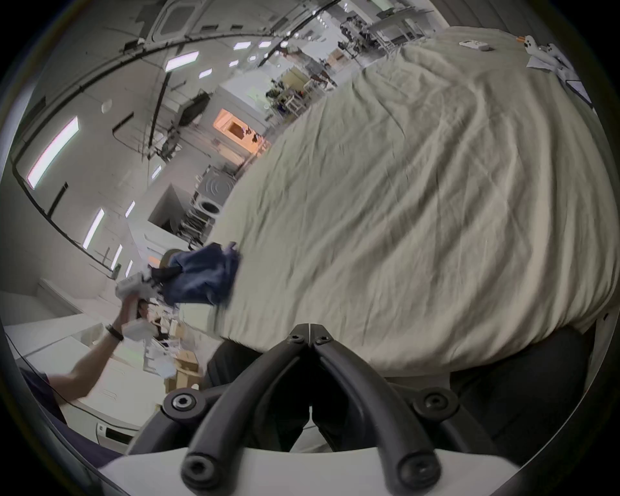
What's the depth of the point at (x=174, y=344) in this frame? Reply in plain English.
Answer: 10 feet, roughly.
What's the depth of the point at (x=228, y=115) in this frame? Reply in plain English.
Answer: 17 feet, roughly.
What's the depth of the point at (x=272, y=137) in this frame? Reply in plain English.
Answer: 16 feet, roughly.
